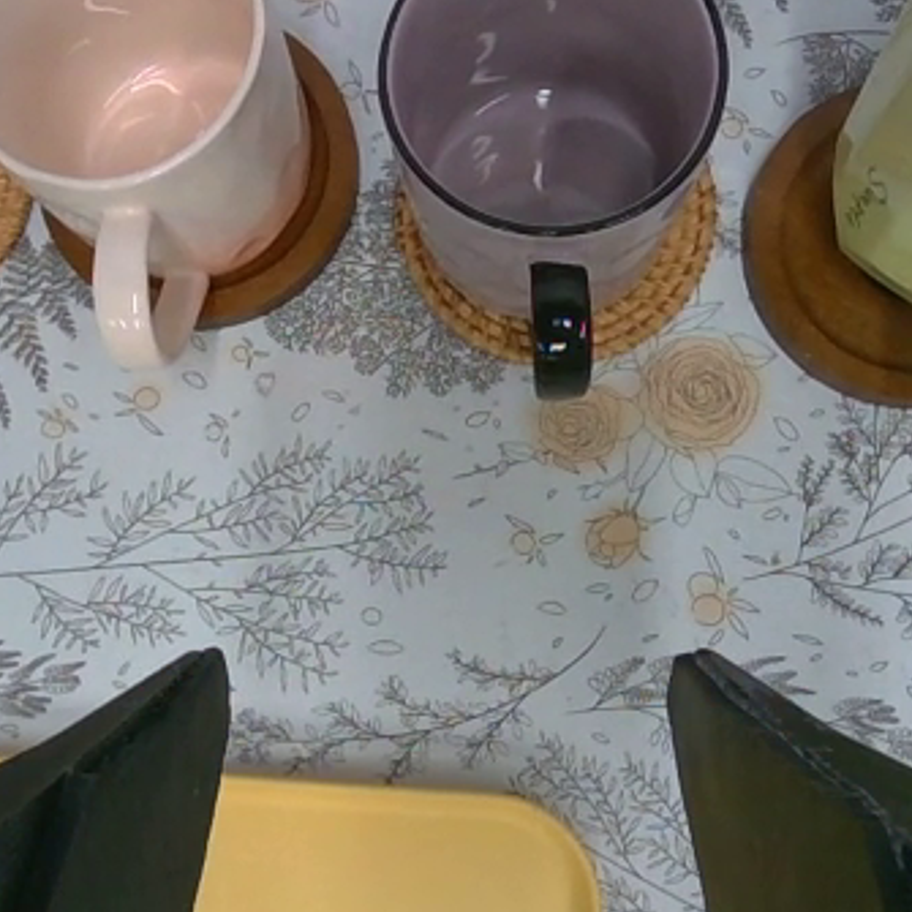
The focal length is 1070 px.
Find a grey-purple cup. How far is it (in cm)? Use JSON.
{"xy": [556, 44], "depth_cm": 31.9}
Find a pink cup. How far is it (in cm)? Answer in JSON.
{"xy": [112, 63], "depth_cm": 33.1}
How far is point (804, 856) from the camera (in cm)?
9.5
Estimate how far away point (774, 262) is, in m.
0.345
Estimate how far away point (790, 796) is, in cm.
9.8
